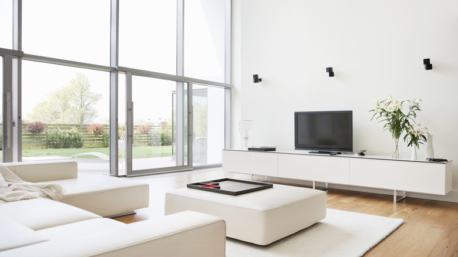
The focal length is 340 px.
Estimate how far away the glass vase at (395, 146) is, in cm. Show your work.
Endpoints: (395, 138), (395, 158)
Actual size ≈ 24.5 cm
Apparent size = 158 − 138 = 20 px
Depth = focal length × actual size / apparent size = 340 × 24.5 / 20 = 416.5 cm
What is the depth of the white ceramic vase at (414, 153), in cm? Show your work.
Endpoints: (414, 143), (414, 160)
Actual size ≈ 18.8 cm
Apparent size = 160 − 143 = 17 px
Depth = focal length × actual size / apparent size = 340 × 18.8 / 17 = 376.0 cm
